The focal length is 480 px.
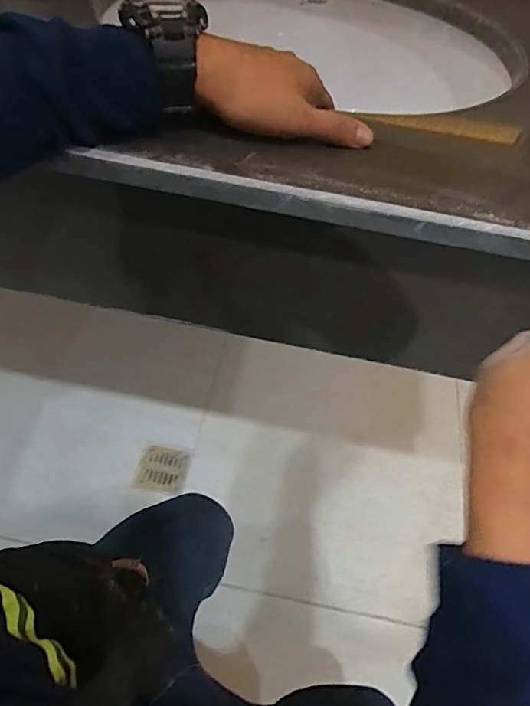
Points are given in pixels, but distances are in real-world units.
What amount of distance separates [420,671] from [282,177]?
34.3 centimetres

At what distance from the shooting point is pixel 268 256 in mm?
404

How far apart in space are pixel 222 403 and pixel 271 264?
80.7cm

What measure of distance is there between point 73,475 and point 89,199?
79.3cm

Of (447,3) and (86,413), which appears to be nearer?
(447,3)

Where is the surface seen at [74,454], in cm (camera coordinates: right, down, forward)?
(-40.8, 21.7, 103.5)

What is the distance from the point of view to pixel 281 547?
0.976 m

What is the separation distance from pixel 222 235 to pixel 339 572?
31.61 inches

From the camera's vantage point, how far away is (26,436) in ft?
3.378

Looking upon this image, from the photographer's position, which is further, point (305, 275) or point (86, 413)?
point (86, 413)

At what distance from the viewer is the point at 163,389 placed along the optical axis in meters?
1.202

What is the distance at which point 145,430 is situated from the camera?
108.6 centimetres

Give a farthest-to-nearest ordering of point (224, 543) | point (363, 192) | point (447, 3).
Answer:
1. point (224, 543)
2. point (447, 3)
3. point (363, 192)

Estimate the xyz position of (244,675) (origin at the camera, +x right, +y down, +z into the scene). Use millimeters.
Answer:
(-35, 559, 837)

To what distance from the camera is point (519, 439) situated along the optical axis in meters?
0.297

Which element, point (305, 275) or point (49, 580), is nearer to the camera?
point (305, 275)

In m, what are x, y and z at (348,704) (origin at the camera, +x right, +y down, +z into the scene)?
(0.101, 0.425, 0.583)

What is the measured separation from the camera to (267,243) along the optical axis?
0.386 metres

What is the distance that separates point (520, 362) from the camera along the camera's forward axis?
309mm

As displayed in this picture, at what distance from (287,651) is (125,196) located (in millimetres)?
836

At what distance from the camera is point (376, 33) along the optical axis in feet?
2.091

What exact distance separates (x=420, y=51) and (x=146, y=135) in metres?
0.474

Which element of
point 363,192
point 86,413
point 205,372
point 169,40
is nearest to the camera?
point 169,40
